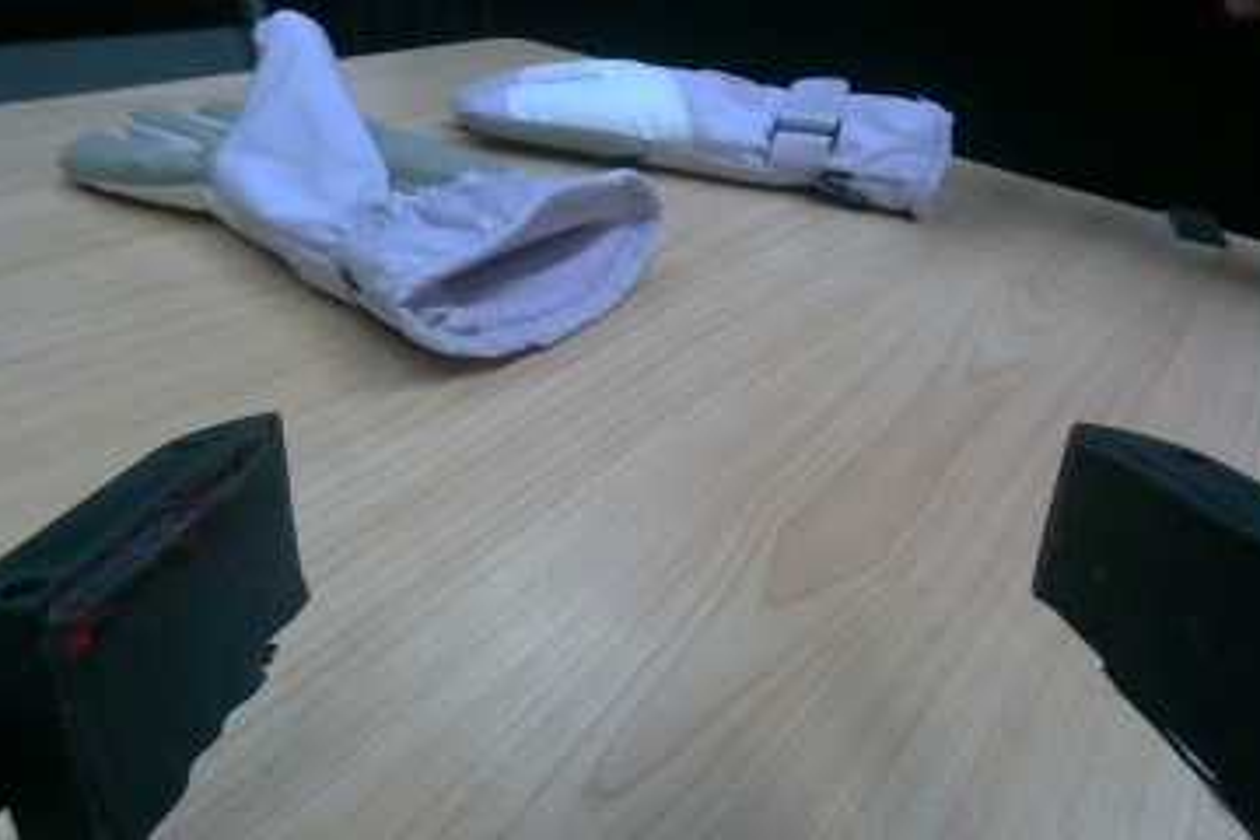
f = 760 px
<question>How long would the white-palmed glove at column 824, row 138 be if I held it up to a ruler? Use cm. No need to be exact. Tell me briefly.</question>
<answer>23 centimeters.</answer>
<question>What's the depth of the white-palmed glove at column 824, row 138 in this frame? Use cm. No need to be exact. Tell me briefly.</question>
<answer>Looks like 35 centimeters.</answer>
